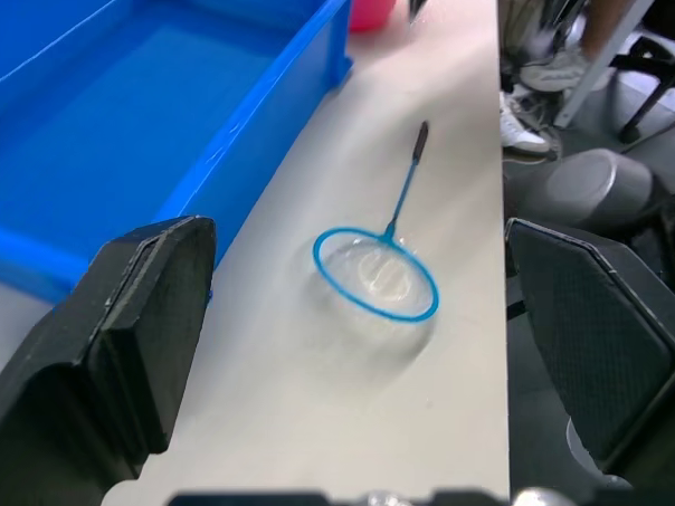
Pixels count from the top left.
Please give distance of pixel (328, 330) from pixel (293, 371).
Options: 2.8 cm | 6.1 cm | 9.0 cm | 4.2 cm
2.8 cm
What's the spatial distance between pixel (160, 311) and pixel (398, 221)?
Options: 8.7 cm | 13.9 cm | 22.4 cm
22.4 cm
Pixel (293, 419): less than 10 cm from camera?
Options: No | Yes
No
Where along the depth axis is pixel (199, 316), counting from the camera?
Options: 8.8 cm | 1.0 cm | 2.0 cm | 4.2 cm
8.8 cm
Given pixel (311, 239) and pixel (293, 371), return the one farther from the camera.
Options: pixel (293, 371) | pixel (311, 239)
pixel (311, 239)
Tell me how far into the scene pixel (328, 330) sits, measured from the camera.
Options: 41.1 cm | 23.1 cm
23.1 cm
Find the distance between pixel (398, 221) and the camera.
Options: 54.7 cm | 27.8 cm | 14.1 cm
27.8 cm
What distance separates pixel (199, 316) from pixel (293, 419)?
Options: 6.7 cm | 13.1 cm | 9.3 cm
13.1 cm
